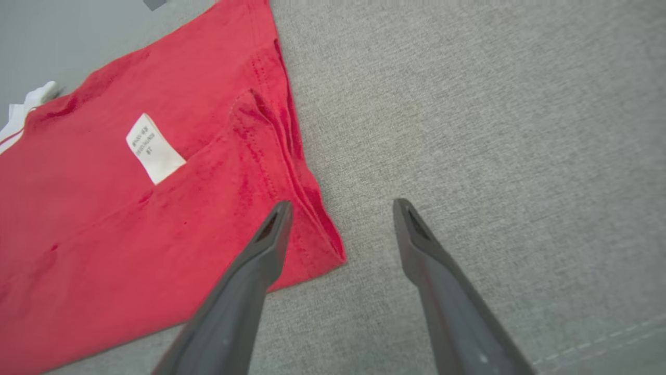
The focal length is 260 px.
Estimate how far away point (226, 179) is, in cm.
13.9
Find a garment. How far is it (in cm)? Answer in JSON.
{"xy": [121, 245], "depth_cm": 15.1}
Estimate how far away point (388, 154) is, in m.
0.128
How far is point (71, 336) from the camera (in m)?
0.141
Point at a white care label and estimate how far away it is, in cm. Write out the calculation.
Position in the image: (156, 154)
Endpoints: (132, 126), (170, 173)
Apparent size = sqrt((170 - 132)^2 + (173 - 126)^2) = 60 px
Actual size ≈ 3.2 cm
Depth = focal length * actual size / apparent size = 260 * 3.2 / 60 = 13.9 cm
